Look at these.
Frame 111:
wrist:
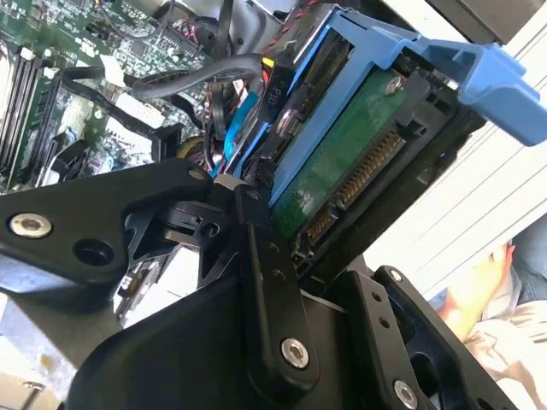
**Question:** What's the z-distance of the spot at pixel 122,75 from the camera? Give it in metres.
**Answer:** 0.209 m

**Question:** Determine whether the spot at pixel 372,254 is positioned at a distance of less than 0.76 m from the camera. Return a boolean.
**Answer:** True

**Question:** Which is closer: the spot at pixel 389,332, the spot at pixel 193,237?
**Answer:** The spot at pixel 389,332

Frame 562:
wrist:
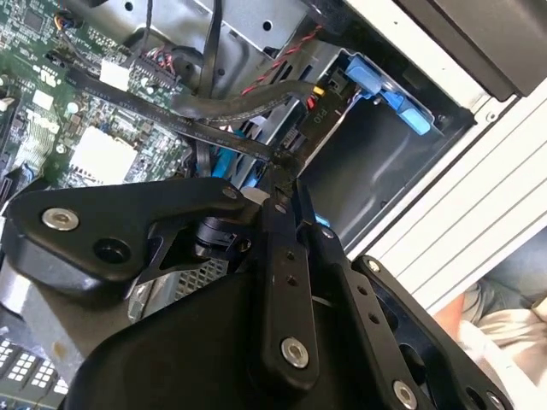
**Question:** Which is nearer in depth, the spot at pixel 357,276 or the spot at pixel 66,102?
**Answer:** The spot at pixel 357,276

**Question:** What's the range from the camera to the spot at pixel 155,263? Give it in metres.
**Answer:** 0.093 m

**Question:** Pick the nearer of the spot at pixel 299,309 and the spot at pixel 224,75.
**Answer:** The spot at pixel 299,309

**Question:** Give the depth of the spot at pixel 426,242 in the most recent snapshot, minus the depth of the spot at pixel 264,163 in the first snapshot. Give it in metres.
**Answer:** 0.250 m

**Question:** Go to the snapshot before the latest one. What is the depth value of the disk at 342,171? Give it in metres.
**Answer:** 0.098 m

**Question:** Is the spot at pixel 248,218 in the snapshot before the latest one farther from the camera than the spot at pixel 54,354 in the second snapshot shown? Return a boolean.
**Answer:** True

